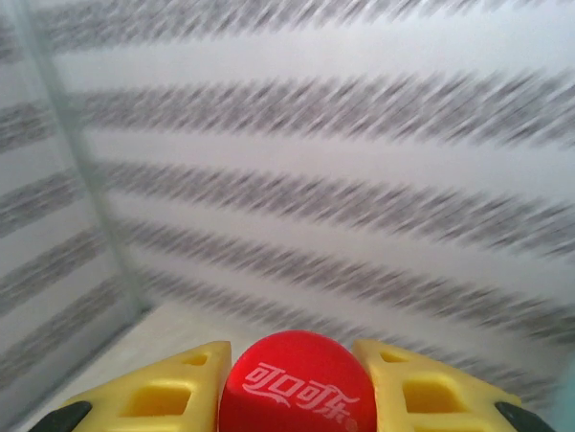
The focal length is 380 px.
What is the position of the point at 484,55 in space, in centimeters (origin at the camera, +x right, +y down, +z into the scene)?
(19.9, -16.2, 37.5)

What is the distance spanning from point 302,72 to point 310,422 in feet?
1.52

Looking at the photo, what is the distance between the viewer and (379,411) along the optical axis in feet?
0.23

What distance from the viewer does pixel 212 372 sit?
7.6cm

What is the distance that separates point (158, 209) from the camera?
0.75 meters

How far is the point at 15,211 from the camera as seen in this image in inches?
26.94

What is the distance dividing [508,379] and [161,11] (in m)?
0.73

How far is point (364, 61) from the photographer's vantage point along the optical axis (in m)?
0.43

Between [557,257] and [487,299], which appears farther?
[487,299]

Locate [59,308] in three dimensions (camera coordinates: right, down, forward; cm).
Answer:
(-47.4, 19.3, 78.1)

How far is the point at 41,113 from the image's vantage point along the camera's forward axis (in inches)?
27.48

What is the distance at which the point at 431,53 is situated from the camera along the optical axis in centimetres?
39.8

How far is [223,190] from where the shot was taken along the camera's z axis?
64.3cm

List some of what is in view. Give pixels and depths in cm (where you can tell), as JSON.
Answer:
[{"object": "red-labelled clear plastic bottle", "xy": [297, 397]}, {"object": "striped grey wallpaper", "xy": [301, 157], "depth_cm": 53.8}]

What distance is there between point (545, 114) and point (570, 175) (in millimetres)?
72

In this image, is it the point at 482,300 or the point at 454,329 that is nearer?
the point at 482,300

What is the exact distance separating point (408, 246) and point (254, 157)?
260 mm

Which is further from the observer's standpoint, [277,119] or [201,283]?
[201,283]
